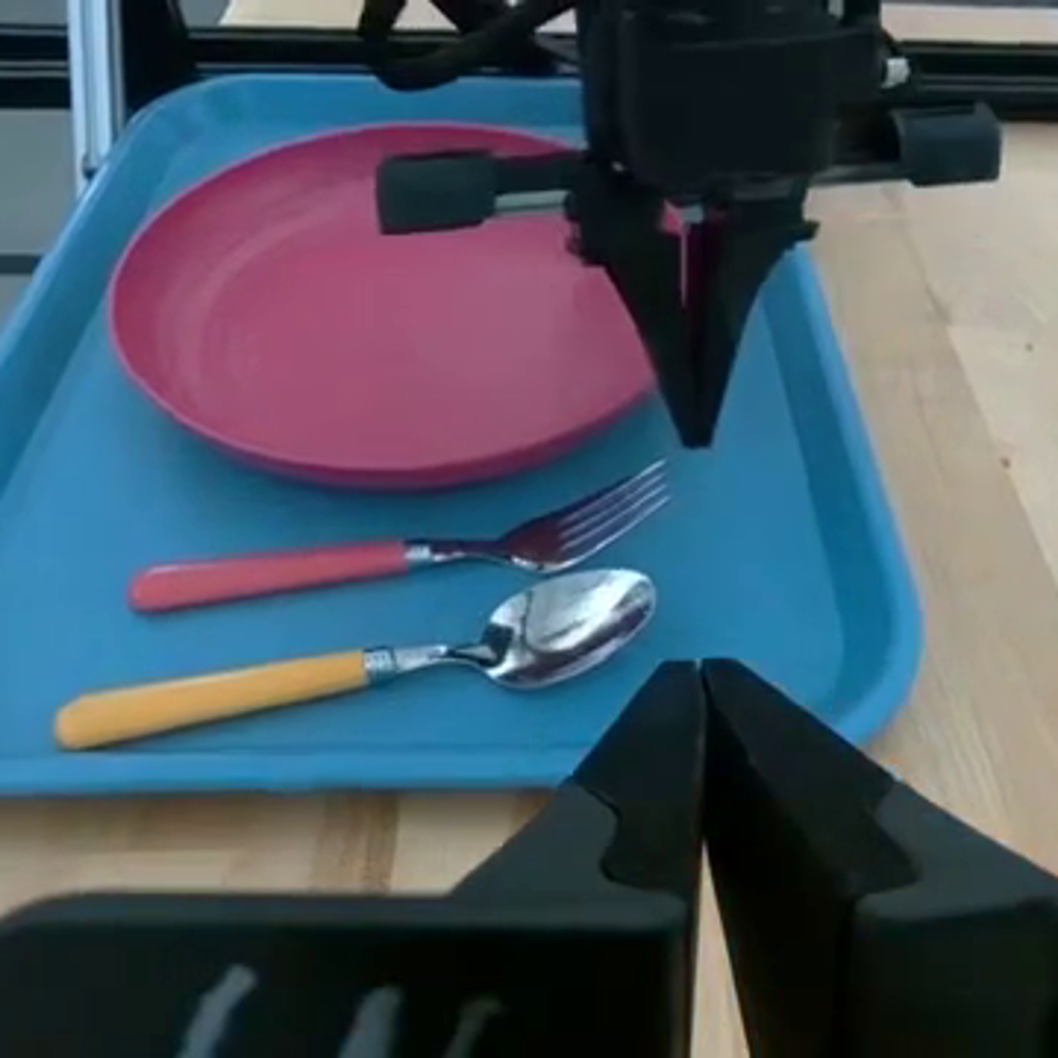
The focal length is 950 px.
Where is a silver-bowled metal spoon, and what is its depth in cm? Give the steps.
Pixel: (568, 621)
Edges: (78, 749), (654, 606)
Size in pixels = sqrt((654 - 78)^2 + (749 - 606)^2) = 593 px
Physical size: about 18.3 cm
Distance from the camera = focal length * physical size / size in pixels = 950 * 18.3 / 593 = 29.3 cm
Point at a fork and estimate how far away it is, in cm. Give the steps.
Pixel: (568, 533)
Edges: (154, 610), (663, 505)
Size in pixels = sqrt((663 - 154)^2 + (610 - 505)^2) = 520 px
Physical size: about 18.4 cm
Distance from the camera = focal length * physical size / size in pixels = 950 * 18.4 / 520 = 33.6 cm
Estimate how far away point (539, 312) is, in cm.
43.0
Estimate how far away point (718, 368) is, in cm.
29.8
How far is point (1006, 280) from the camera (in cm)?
47.5
